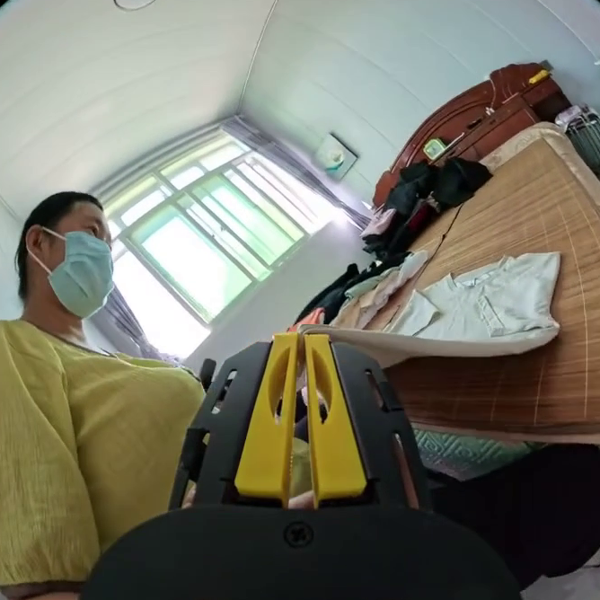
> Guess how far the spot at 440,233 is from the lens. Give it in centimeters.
Approximately 127.6 centimeters.
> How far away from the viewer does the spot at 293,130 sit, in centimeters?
Approximately 285.8 centimeters.
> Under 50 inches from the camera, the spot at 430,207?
no
